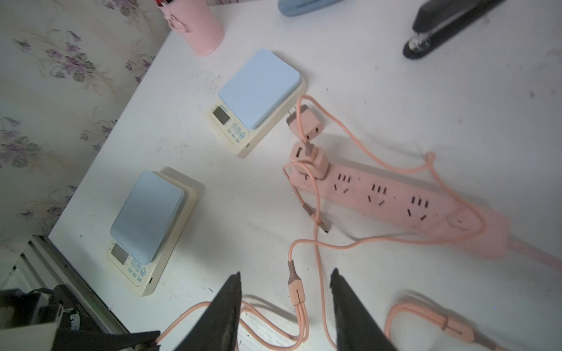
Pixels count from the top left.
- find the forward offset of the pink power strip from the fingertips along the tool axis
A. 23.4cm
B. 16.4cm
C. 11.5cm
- C
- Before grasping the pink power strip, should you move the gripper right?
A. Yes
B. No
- A
